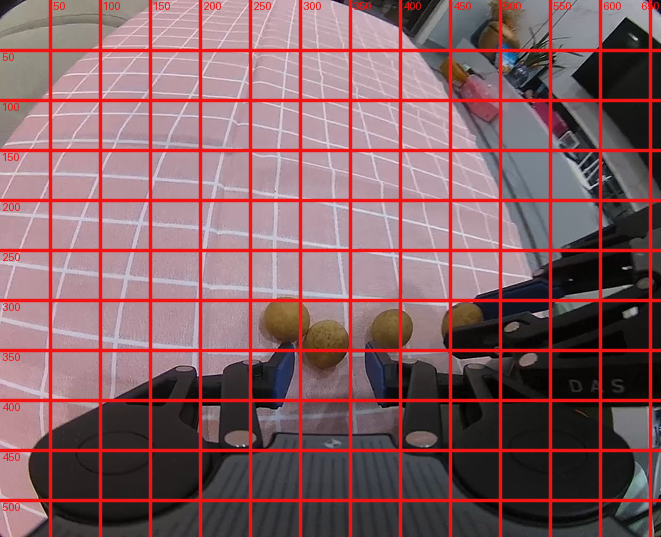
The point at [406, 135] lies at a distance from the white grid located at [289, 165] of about 0.176 meters.
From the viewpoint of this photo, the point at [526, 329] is 0.099 meters away.
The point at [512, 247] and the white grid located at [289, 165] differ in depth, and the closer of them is the white grid located at [289, 165].
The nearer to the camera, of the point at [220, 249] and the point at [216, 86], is the point at [220, 249].
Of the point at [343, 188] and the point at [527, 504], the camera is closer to the point at [527, 504].
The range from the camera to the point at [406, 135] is 0.339 meters.
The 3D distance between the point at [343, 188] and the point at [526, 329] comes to 0.194 meters.
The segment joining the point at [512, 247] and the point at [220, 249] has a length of 0.321 meters.
